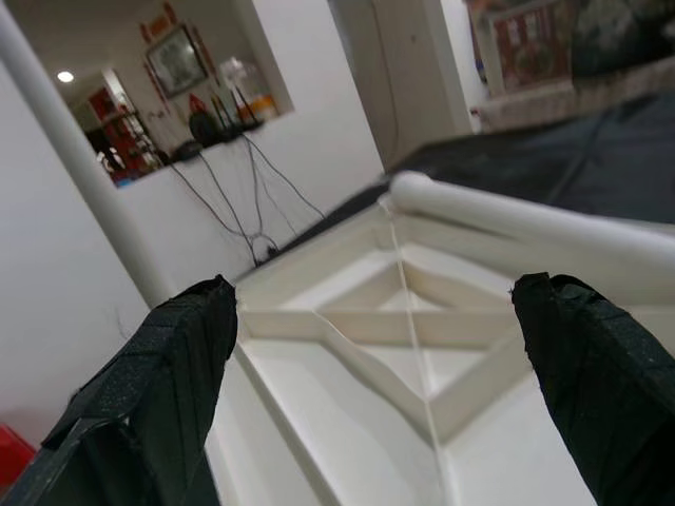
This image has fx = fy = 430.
1. Distance of point (192, 318) from the lens in m? Tell me briefly.
Around 0.082 metres.
2. Distance of point (494, 138) from the lens in m? Tell me briefly.
Around 0.813 metres.
3. Distance of point (619, 227) from the lens in m? Tell me briefly.
Around 0.294 metres.
4. Distance of point (302, 263) from the lens in m? Tell me briefly.
Around 0.534 metres.
5. Distance of point (611, 431) from the lens in m? Tell me briefly.
Around 0.071 metres.
6. Distance of point (587, 309) from the lens in m? Tell me briefly.
Around 0.079 metres.
